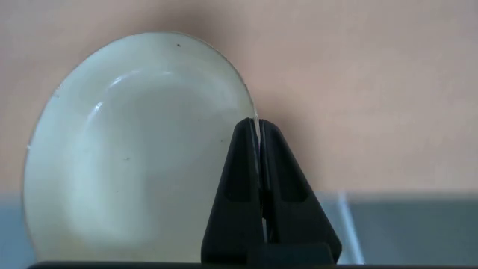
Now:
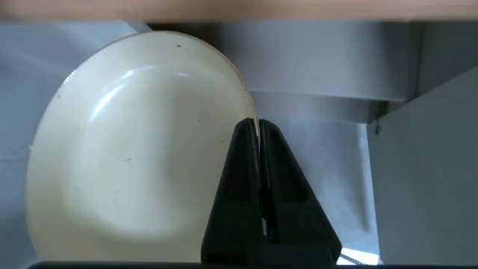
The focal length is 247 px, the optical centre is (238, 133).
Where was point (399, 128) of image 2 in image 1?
hidden
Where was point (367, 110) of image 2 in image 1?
hidden
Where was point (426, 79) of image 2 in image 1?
hidden
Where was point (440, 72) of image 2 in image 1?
hidden
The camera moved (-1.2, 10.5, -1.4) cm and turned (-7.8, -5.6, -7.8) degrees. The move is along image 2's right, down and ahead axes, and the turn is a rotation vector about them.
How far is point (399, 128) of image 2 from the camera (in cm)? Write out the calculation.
In image 1: hidden, so can't triangulate
Depth ≈ 52.5 cm
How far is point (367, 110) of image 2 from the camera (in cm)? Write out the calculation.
In image 1: hidden, so can't triangulate
Depth ≈ 76.8 cm
